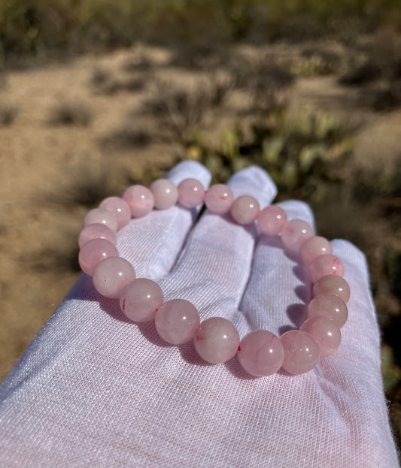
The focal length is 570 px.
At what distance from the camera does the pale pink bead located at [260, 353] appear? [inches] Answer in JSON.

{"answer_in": 4.0}

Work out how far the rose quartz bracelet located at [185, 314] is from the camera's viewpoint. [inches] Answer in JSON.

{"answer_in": 4.2}

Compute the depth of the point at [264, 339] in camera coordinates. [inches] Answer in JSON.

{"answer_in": 4.1}

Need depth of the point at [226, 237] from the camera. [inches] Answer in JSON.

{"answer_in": 5.6}

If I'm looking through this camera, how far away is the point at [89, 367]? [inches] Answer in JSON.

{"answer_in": 3.9}

